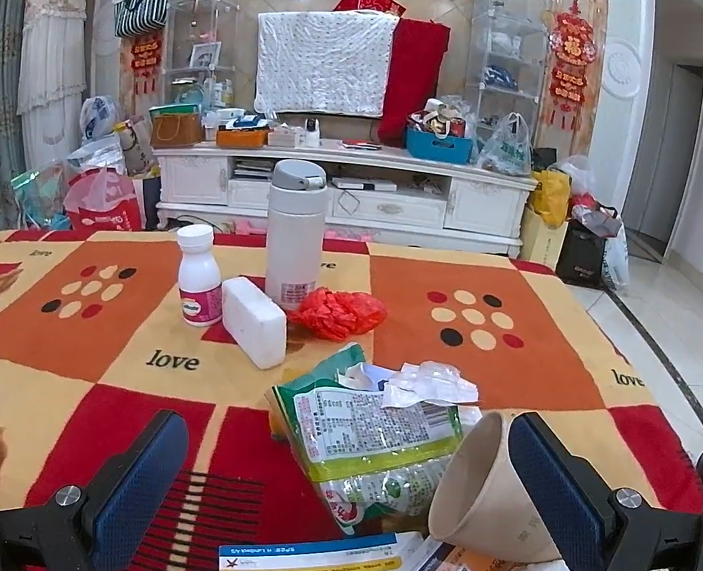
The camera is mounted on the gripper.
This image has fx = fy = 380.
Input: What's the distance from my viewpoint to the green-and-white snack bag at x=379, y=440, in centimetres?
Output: 22.7cm.
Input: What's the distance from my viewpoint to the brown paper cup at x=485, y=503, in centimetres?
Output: 15.3cm.
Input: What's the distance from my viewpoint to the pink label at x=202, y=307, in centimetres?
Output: 39.7cm.
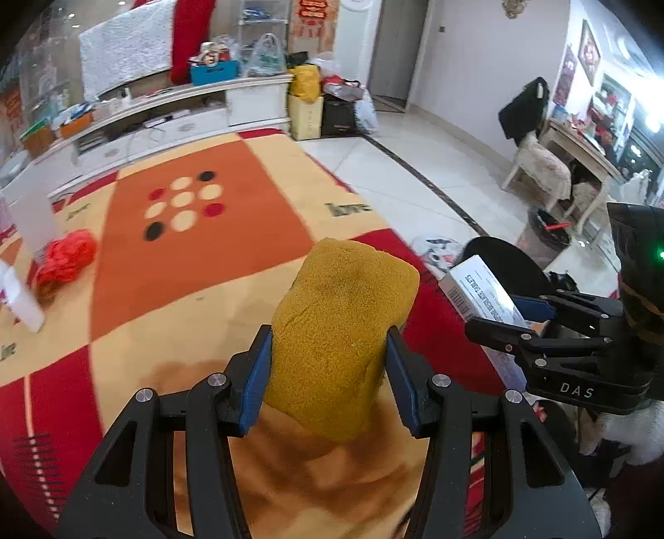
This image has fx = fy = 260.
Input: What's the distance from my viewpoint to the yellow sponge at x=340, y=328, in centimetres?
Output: 11.3cm.
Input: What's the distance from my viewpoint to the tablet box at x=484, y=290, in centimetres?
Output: 16.6cm.
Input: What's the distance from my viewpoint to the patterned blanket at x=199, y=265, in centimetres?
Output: 22.8cm.
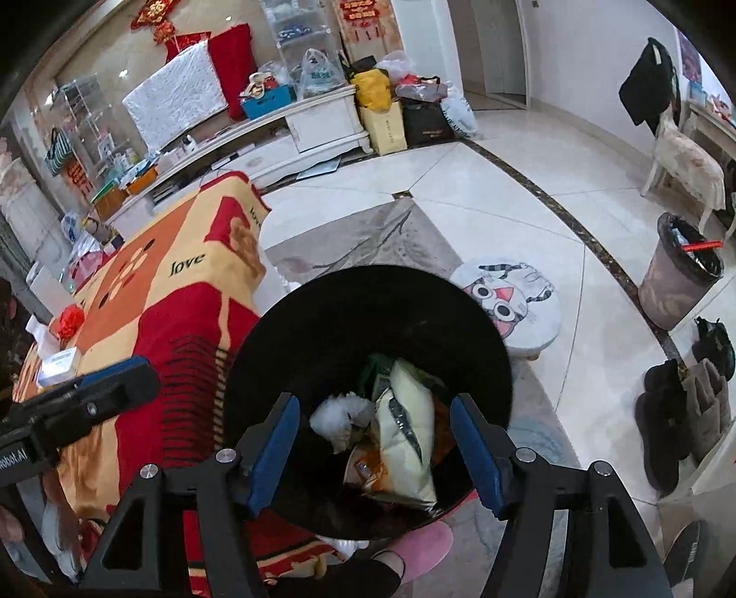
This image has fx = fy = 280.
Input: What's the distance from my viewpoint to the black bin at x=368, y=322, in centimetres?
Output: 27.8cm.
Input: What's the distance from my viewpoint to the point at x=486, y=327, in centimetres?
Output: 18.6cm.
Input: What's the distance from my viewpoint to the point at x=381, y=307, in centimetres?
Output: 26.2cm.
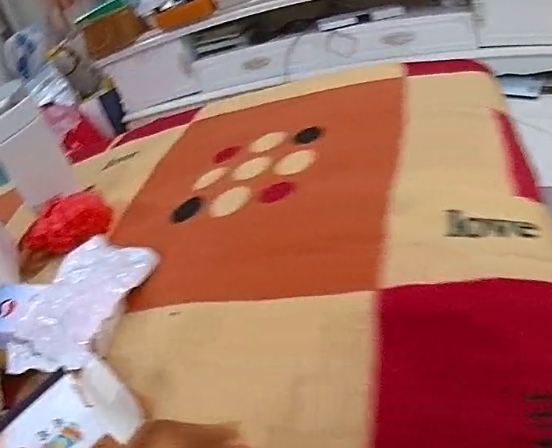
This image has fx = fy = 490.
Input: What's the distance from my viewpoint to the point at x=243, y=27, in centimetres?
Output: 188.9cm.
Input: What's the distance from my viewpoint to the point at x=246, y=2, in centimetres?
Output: 171.3cm.
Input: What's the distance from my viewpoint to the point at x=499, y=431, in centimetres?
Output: 17.4cm.
